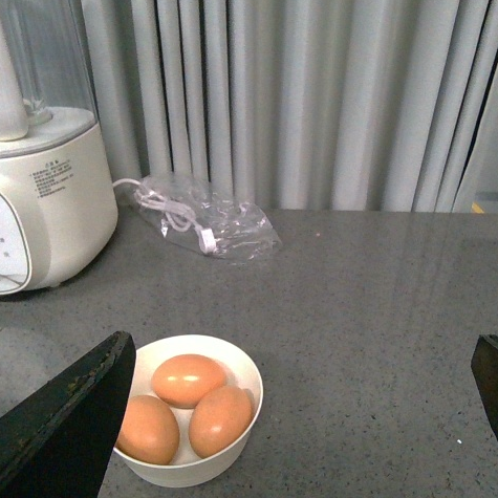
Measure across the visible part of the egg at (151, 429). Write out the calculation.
True size: about 4.4 cm
Edges: (142, 461), (160, 399)
Apparent size = sqrt((160 - 142)^2 + (461 - 399)^2) = 65 px
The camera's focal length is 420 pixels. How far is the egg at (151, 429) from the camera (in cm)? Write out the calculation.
Distance = focal length * true size / apparent size = 420 * 4.4 / 65 = 28.4 cm
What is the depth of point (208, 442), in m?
0.282
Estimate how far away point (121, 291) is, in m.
0.489
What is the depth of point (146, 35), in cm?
54.3
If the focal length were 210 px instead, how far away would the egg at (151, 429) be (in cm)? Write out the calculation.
Distance = focal length * true size / apparent size = 210 * 4.4 / 65 = 14.2 cm
